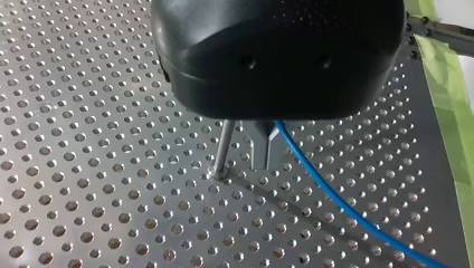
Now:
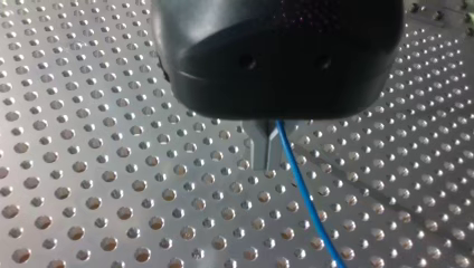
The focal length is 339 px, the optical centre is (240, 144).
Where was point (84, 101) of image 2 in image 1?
[58, 164]
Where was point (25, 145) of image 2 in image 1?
[7, 215]
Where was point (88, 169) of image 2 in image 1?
[67, 232]
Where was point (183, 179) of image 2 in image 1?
[155, 232]
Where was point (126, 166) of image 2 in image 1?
[102, 226]
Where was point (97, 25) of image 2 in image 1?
[65, 83]
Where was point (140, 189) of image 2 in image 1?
[115, 246]
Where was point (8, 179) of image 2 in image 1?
out of view
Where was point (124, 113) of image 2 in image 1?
[96, 172]
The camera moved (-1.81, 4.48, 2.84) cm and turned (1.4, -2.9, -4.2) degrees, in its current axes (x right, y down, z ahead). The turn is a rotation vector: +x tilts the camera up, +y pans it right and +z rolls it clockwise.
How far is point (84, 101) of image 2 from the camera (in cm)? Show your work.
Match in image 1: (58, 164)
Lens distortion: small
With the camera's turn undone = (58, 164) rotated by (-1.4, 2.9, 4.2) degrees = (78, 159)
Parallax in y = 159 - 101 = 58 px
Pixels from centre = 159 - 144 = 15 px
Depth = (focal length * move down - pixels from centre * move ahead) / parallax = (339 * 4.48 - 15 * 2.84) / 58 = (1518.72 - 42.6) / 58 = 1476.12 / 58 = 25.5 cm
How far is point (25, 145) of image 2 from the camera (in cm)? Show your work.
Match in image 1: (7, 215)
Lens distortion: small
With the camera's turn undone = (7, 215) rotated by (-1.4, 2.9, 4.2) degrees = (26, 205)
Parallax in y = 205 - 145 = 60 px
Pixels from centre = 205 - 144 = 61 px
Depth = (focal length * move down - pixels from centre * move ahead) / parallax = (339 * 4.48 - 61 * 2.84) / 60 = (1518.72 - 173.24) / 60 = 1345.48 / 60 = 22.4 cm
